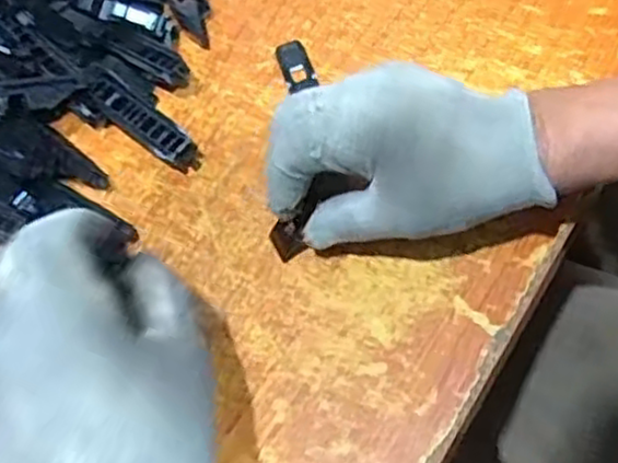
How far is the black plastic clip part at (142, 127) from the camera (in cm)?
43.4
